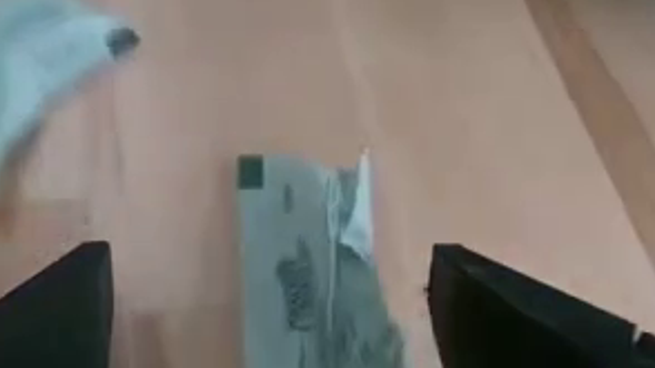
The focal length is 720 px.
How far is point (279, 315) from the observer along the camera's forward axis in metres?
0.114

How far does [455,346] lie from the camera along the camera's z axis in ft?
0.331

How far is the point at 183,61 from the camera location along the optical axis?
5.48 inches

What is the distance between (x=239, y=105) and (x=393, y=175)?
0.103ft

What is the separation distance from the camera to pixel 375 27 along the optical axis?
0.153 metres

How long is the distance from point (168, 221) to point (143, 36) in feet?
0.137

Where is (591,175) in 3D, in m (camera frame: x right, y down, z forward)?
(0.048, -0.002, 0.145)

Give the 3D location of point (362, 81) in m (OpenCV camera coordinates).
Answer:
(0.006, -0.020, 0.145)

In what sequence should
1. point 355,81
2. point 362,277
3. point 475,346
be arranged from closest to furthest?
point 475,346 < point 362,277 < point 355,81

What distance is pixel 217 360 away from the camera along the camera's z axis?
0.366 ft

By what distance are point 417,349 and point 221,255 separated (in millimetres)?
35

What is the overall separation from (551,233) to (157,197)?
70mm

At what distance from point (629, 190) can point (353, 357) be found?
0.067m

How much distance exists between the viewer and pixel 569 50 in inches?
6.33

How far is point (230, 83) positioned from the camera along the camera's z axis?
5.46 inches

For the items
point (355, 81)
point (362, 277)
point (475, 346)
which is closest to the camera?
point (475, 346)

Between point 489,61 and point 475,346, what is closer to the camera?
point 475,346

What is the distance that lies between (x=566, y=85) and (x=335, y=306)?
0.074 metres

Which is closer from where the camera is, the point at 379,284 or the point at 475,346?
the point at 475,346

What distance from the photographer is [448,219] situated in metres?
0.133

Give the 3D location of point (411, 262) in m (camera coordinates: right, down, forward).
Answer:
(0.013, 0.013, 0.127)

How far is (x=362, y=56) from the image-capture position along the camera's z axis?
14.9 cm
